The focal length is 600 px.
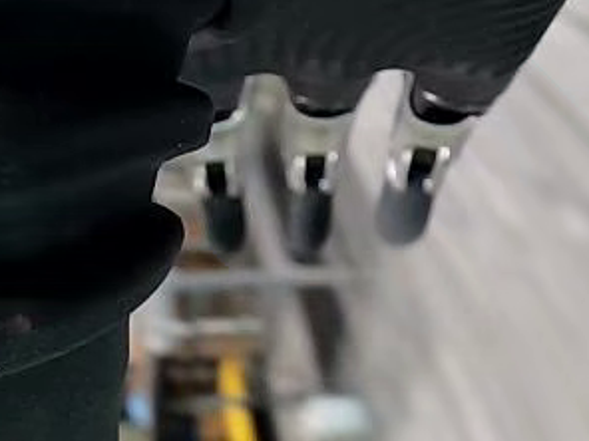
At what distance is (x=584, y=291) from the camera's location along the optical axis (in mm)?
974

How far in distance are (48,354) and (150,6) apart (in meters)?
0.037

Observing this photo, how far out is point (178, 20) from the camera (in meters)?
0.065

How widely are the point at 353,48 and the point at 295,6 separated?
0.015 meters

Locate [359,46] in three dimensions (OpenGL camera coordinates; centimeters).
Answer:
(1.0, 2.7, -10.0)

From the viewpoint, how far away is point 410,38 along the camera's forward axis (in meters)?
0.099

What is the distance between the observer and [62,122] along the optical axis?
0.183 feet

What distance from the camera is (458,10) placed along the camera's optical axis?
94 mm

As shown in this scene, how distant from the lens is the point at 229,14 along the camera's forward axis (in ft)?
0.246

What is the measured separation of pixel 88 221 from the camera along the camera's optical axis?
0.205 ft

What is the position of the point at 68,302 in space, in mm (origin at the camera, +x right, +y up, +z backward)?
(-24, -9, -61)

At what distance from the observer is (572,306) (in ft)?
3.260

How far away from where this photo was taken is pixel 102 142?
60 mm

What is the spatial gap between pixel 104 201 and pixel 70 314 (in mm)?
13

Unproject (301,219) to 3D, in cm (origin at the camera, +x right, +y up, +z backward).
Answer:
(0.2, 0.0, -19.1)
